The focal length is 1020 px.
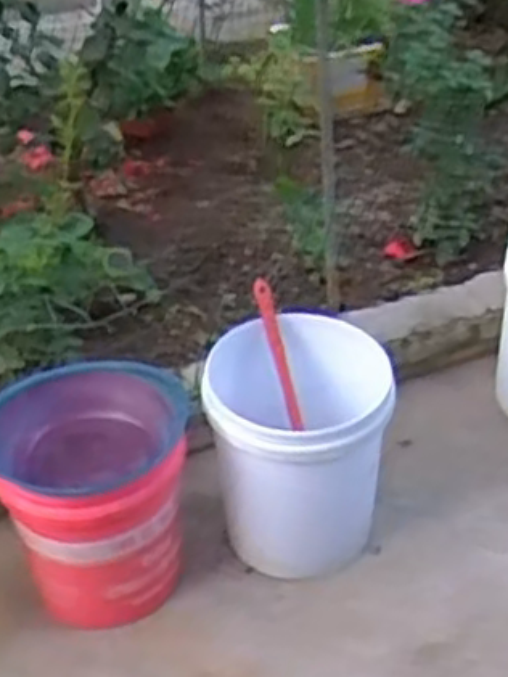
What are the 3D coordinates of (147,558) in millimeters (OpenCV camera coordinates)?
(-177, 364, 1678)

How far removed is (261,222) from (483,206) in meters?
0.549

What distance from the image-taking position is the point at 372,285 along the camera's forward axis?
238.2cm

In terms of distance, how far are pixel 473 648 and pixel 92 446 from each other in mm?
725

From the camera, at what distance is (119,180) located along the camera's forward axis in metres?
2.739

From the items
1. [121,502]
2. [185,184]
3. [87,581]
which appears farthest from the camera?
[185,184]

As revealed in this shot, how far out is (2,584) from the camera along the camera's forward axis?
201.6cm

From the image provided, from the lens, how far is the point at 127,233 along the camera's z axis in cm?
261.9

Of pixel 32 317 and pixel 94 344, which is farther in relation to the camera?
pixel 94 344

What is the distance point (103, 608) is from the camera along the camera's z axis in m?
1.730

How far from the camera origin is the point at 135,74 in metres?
2.236

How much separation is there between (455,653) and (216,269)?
1.105m

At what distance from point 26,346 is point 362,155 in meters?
1.179

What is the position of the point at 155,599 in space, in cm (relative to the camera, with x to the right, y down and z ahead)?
(-17.2, 45.2, 175.7)

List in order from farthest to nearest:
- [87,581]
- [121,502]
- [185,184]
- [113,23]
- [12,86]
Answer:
[185,184] → [12,86] → [113,23] → [87,581] → [121,502]

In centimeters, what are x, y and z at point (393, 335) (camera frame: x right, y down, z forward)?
(29.7, -0.6, 218.4)

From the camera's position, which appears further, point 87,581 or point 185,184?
point 185,184

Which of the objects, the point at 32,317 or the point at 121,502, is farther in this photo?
the point at 32,317

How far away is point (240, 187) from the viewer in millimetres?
2797

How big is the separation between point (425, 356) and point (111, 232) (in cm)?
87.5

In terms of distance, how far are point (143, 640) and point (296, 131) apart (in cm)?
156.6

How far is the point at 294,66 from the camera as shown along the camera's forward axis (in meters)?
2.753

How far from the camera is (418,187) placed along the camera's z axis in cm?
277.1
